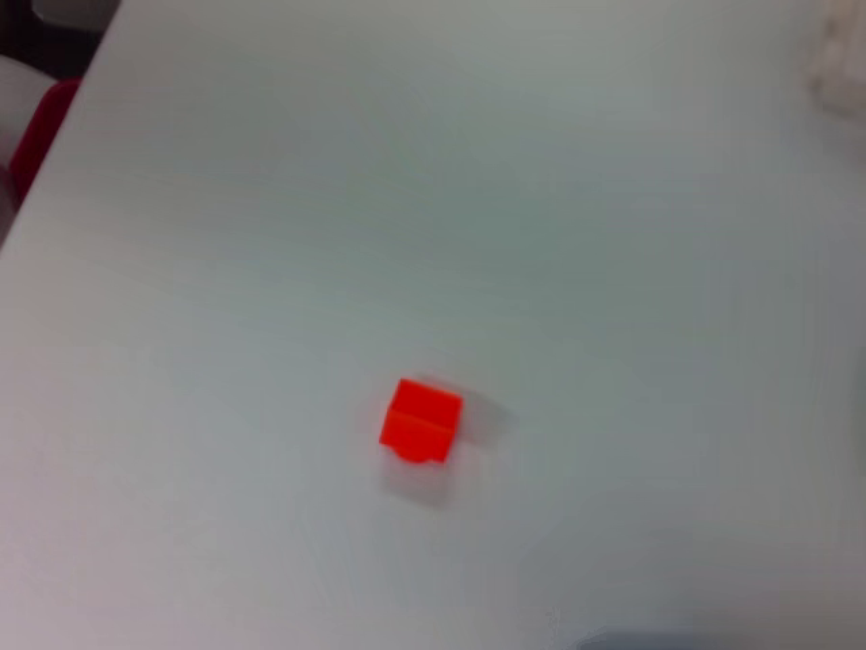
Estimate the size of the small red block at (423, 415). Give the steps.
Actual size ≈ 1.7 cm
Opposite edges: (409, 461), (432, 387)
Apparent size = √((432 − 409)² + (461 − 387)²) = 77 px
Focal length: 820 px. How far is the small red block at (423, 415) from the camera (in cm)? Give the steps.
Distance = focal length × actual size / apparent size = 820 × 1.7 / 77 = 18.1 cm
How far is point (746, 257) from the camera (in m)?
0.202
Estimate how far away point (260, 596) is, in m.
0.182
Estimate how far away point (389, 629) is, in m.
0.182
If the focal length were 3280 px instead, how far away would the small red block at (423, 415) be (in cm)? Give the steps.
Distance = focal length × actual size / apparent size = 3280 × 1.7 / 77 = 72.4 cm
